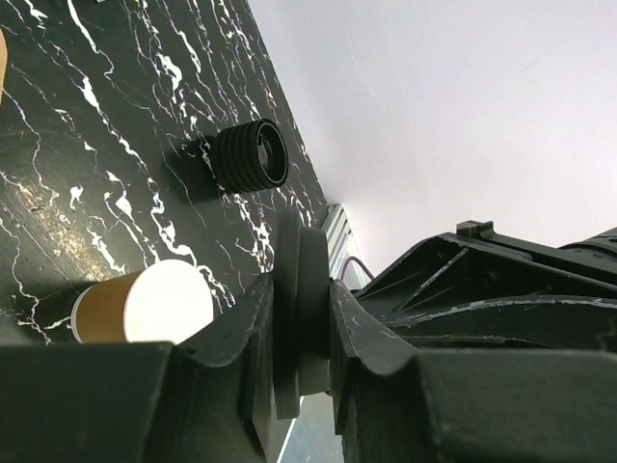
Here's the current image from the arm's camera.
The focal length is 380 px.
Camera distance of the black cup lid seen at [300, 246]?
145 mm.
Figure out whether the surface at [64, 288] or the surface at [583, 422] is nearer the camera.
The surface at [583, 422].
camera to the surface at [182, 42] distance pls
477 mm.
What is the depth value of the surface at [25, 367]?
33 mm.
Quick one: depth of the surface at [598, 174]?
675 mm.
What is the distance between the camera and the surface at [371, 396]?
60 mm.
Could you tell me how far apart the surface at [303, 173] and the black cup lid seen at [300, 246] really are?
605 mm.
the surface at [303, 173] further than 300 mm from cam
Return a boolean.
True
